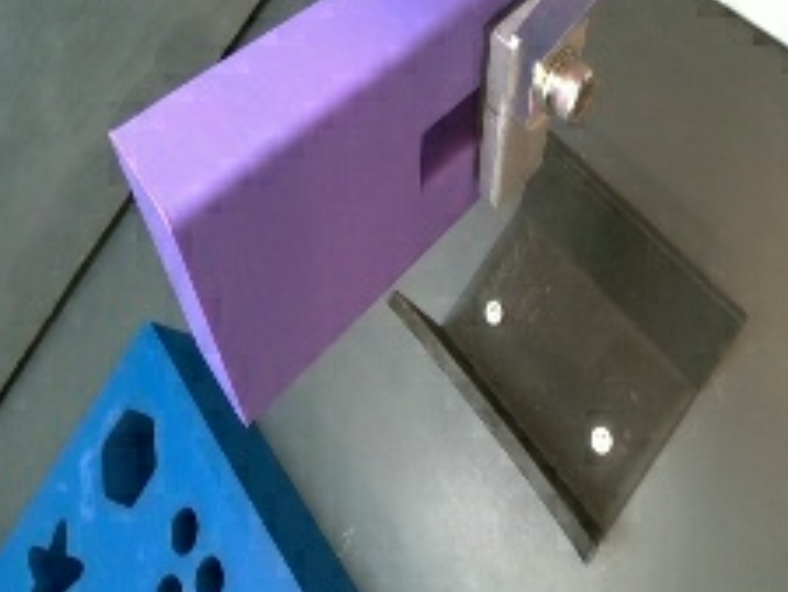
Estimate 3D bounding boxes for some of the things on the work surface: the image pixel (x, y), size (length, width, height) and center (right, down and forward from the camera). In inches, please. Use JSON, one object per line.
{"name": "black metal bracket", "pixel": [586, 338], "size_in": [4.6, 4.1, 2.4], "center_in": [3.4, 0.2, 10.6]}

